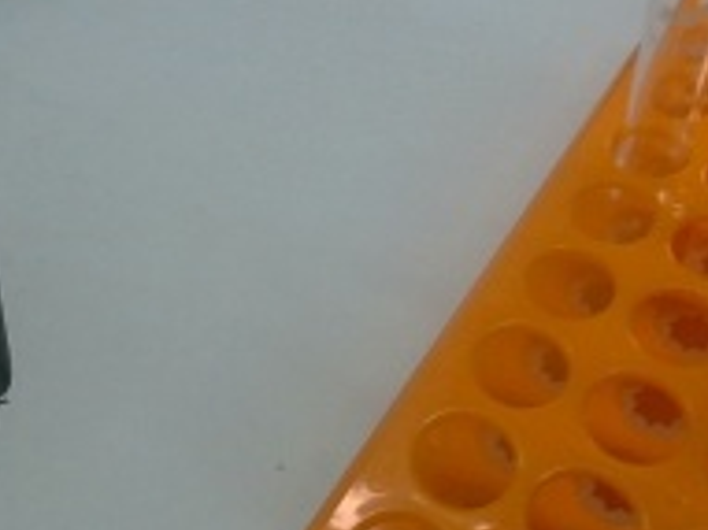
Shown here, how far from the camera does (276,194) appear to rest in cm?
26.5

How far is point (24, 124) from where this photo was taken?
11.99 inches

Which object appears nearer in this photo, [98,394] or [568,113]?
[98,394]

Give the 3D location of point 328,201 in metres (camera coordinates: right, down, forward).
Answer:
(-0.009, -0.021, 0.260)

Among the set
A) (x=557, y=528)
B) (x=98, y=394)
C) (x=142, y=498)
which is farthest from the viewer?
(x=98, y=394)

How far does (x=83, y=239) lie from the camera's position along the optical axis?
0.262 meters

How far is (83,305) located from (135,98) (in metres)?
0.099

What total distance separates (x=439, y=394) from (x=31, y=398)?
0.420ft

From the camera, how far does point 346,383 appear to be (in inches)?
8.54

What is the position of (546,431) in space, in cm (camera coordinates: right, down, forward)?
(3.5, 3.0, 14.8)

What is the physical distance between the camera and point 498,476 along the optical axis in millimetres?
147

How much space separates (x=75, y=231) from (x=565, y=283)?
0.545 feet

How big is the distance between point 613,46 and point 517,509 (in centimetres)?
20.9

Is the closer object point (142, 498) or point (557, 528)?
point (557, 528)

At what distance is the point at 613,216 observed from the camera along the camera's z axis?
18.2 cm

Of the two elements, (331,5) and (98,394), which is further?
(331,5)

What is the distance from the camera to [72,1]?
357 millimetres

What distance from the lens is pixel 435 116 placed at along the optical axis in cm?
28.1

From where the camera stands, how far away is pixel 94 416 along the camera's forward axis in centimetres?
21.9

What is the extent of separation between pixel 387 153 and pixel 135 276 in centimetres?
9.2

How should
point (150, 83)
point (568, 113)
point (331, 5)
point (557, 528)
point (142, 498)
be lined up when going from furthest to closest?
point (331, 5) > point (150, 83) > point (568, 113) > point (142, 498) > point (557, 528)

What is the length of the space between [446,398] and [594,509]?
3.2cm

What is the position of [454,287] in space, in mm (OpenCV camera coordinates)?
(29, 6, 233)
